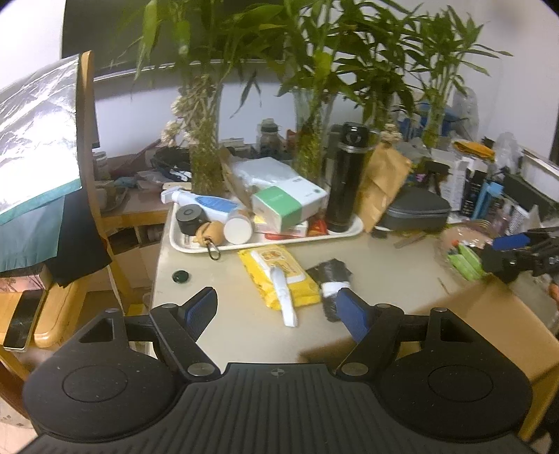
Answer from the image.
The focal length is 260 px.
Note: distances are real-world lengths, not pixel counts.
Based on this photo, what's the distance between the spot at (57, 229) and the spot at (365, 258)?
0.607 meters
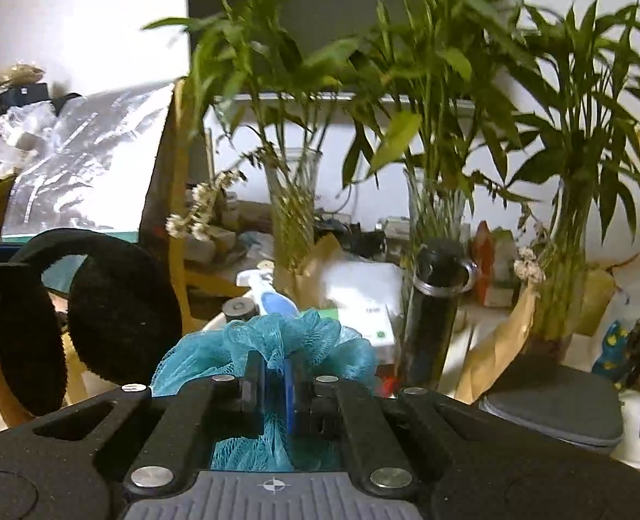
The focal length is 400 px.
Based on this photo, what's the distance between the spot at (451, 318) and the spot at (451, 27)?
0.363 meters
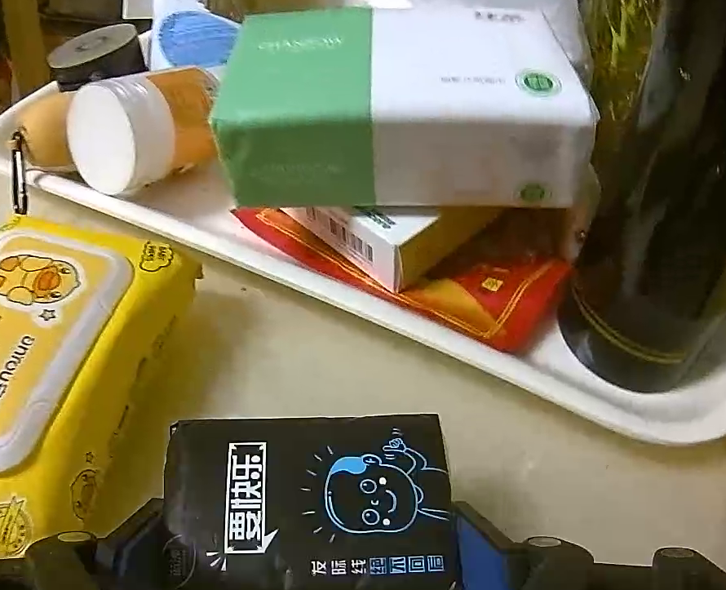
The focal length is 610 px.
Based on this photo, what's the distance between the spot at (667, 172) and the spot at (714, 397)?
0.095 meters
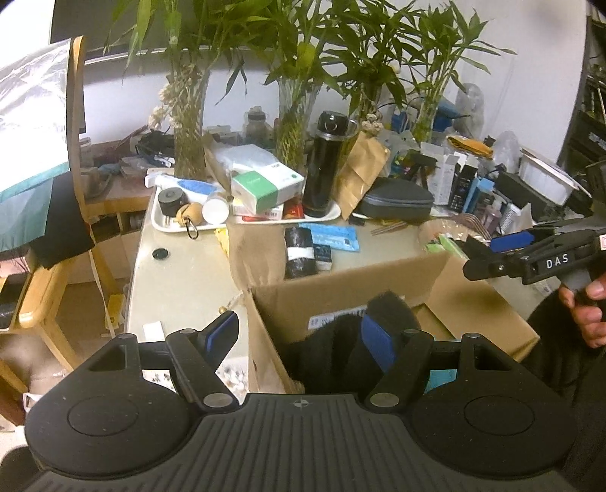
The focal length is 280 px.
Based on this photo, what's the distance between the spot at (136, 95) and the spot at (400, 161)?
1.033 meters
